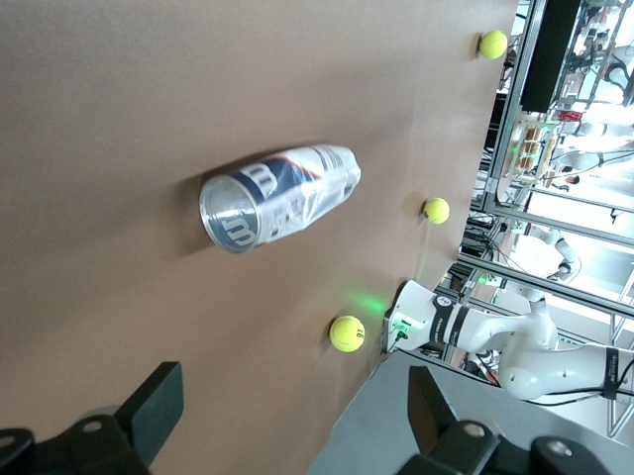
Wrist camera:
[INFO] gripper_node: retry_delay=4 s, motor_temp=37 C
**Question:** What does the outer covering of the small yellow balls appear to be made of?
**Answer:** Fuzzy felt

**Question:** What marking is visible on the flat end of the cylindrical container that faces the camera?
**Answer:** The end bears a logo resembling a stylized letter "m" or "w".

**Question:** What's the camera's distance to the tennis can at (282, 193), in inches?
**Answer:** 15.5 in

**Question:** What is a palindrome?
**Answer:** A palindrome is a word or phrase that reads the same forwards and backwards.

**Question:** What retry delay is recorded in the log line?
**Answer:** 4 s

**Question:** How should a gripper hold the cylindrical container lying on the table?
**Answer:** Gently, around its sides

